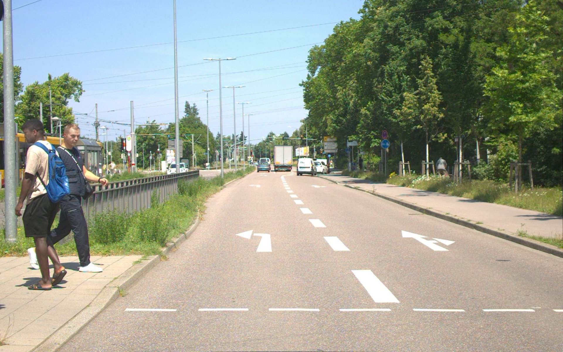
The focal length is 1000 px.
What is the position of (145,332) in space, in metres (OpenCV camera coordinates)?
(-1.17, 1.38, 8.75)

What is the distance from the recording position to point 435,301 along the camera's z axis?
35.0 feet

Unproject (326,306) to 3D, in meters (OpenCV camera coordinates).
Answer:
(0.48, 1.37, 10.30)

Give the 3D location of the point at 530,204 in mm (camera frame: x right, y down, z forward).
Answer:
(6960, 872, 27815)

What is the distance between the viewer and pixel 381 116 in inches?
2769

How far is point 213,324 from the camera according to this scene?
9.22 meters

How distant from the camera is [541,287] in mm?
11907

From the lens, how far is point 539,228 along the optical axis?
20.0 m

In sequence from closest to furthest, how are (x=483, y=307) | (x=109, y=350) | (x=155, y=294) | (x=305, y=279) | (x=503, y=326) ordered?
(x=109, y=350) < (x=503, y=326) < (x=483, y=307) < (x=155, y=294) < (x=305, y=279)

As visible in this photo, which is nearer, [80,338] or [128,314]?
[80,338]

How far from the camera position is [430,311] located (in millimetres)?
9976

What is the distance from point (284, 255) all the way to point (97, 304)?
20.0 ft

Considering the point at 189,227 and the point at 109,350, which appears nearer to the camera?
the point at 109,350

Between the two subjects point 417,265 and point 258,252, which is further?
point 258,252

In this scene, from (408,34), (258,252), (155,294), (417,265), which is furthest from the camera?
(408,34)

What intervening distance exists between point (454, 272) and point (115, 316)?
5453 millimetres

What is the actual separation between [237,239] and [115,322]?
952cm

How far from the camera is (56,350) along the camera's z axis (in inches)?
305

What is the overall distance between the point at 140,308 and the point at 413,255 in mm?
6537

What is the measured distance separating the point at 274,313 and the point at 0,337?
2892 millimetres

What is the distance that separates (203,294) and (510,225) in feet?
37.6

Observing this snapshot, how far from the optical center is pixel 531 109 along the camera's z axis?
30.8 m

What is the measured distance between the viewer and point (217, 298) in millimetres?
10904
